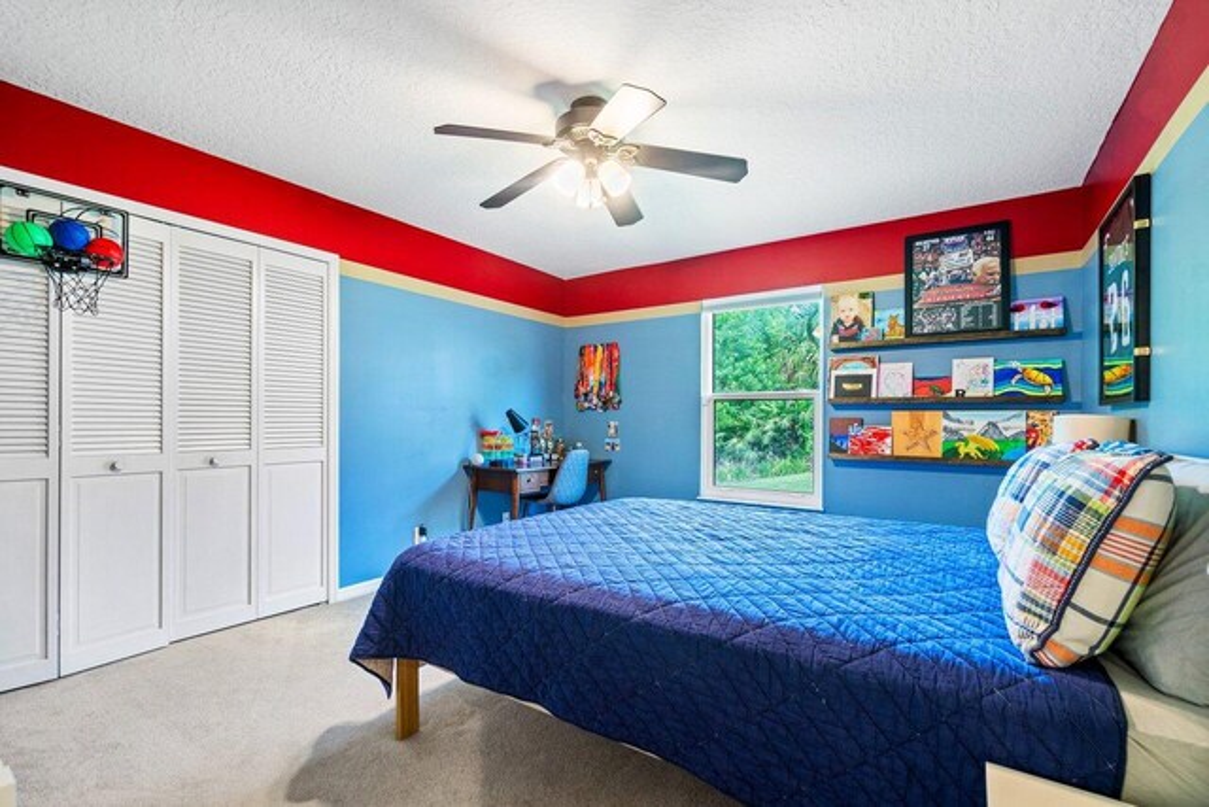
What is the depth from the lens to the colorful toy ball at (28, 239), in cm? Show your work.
Opposite edges: (2, 239), (52, 240)
Real size parallel to the image plane ≈ 20.2 cm
Apparent size = √((52 - 2)² + (240 - 239)²) = 50 px
Focal length ≈ 550 px
Distance from the camera = focal length · real size / apparent size = 550 · 20.2 / 50 = 222.2 cm
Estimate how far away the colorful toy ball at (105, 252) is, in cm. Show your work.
Opposite edges: (85, 254), (125, 254)
Real size parallel to the image plane ≈ 17.4 cm
Apparent size = 125 - 85 = 40 px
Distance from the camera = focal length · real size / apparent size = 550 · 17.4 / 40 = 239.2 cm
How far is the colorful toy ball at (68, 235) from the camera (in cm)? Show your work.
Opposite edges: (49, 231), (91, 231)
Real size parallel to the image plane ≈ 17.2 cm
Apparent size = 91 - 49 = 42 px
Distance from the camera = focal length · real size / apparent size = 550 · 17.2 / 42 = 225.2 cm
